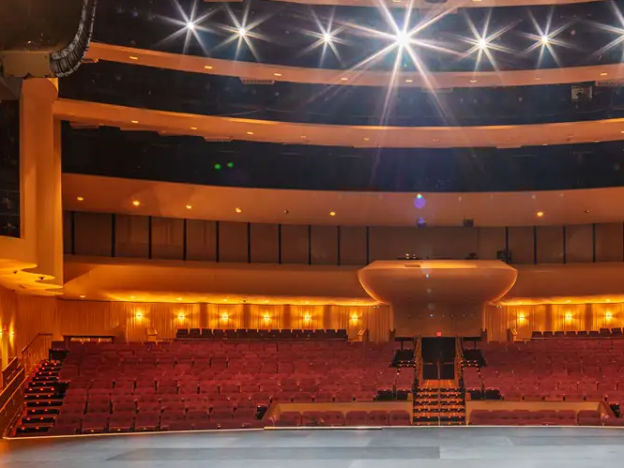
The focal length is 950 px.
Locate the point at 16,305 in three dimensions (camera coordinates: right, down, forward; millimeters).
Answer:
(-8158, 1984, 27537)

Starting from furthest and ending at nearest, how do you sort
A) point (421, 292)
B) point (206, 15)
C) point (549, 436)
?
point (421, 292) > point (206, 15) > point (549, 436)

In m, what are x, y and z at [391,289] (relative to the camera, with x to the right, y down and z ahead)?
(2.46, 1.71, 29.21)

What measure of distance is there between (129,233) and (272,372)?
845 centimetres

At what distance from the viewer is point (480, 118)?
2838 centimetres

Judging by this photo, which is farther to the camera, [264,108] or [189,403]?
[264,108]

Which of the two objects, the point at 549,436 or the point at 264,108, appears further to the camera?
the point at 264,108

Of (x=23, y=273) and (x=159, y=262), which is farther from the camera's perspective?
(x=159, y=262)

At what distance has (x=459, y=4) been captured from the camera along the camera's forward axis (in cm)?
2390

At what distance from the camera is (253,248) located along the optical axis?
112ft

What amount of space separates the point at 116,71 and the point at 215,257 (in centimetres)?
952

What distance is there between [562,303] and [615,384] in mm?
11089

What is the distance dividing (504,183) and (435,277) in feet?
16.0

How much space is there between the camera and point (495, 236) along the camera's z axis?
34.4m

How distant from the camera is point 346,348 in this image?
97.0 feet

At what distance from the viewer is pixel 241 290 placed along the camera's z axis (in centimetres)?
3212

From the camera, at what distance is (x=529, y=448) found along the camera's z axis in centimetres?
1396

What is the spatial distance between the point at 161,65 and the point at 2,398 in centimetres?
910

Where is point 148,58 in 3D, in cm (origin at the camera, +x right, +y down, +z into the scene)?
(-407, -442, 2455)

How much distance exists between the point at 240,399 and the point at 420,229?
45.7 ft

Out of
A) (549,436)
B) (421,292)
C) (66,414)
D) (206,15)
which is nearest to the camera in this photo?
(549,436)

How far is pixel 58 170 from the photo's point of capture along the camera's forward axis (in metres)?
24.3

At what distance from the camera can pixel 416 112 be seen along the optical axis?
2867 centimetres
